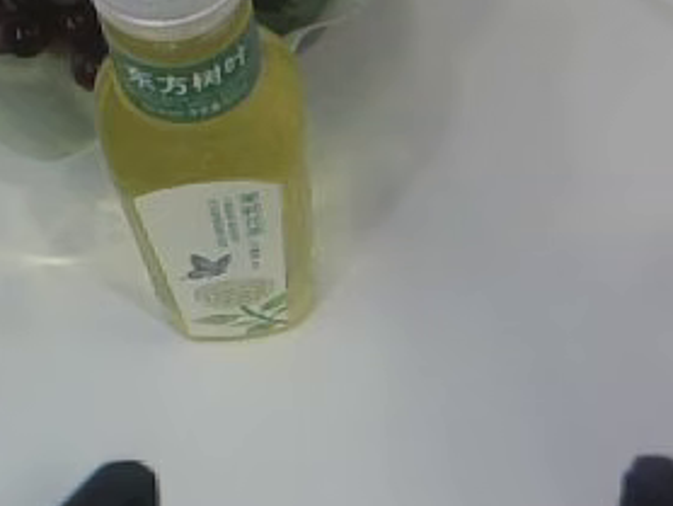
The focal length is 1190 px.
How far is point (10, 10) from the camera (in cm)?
49.1
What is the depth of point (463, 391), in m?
0.450
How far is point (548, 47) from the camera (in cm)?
52.1
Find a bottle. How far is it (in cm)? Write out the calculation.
Pixel: (202, 110)
Endpoints: (98, 114), (300, 92)
Apparent size = sqrt((300 - 98)**2 + (114 - 92)**2) = 203 px
Actual size ~ 5.9 cm
Distance from the camera = focal length * actual size / apparent size = 1190 * 5.9 / 203 = 34.6 cm
